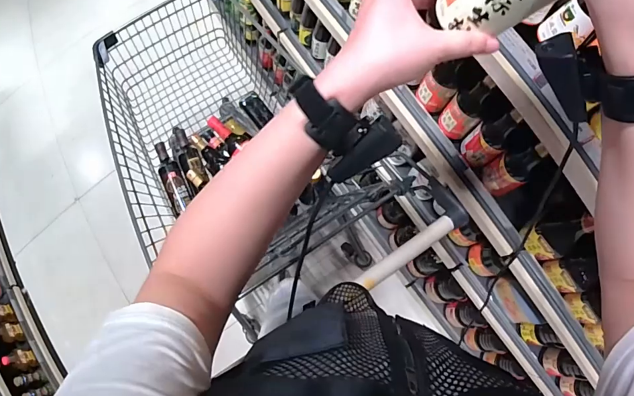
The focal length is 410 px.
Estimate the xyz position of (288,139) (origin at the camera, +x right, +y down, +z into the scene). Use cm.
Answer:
(-2.3, -4.5, 31.4)

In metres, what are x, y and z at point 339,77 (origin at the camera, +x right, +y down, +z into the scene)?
(0.015, -0.092, 0.303)

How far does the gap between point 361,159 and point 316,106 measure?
67 mm

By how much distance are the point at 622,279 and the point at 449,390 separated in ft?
0.584

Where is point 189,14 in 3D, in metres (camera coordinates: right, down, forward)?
(-0.373, -0.491, 1.000)

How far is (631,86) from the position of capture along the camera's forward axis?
7.62 inches

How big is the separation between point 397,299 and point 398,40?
4.700 ft

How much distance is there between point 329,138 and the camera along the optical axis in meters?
0.319

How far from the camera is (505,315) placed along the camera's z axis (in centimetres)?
99.5

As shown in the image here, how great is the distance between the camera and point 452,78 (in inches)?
26.98

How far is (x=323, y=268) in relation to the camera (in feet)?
5.282

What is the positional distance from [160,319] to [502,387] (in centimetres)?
25.0

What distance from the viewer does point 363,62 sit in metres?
0.298

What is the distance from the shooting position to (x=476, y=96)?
65.7 cm

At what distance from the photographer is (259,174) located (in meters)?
0.313

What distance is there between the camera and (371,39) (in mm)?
296
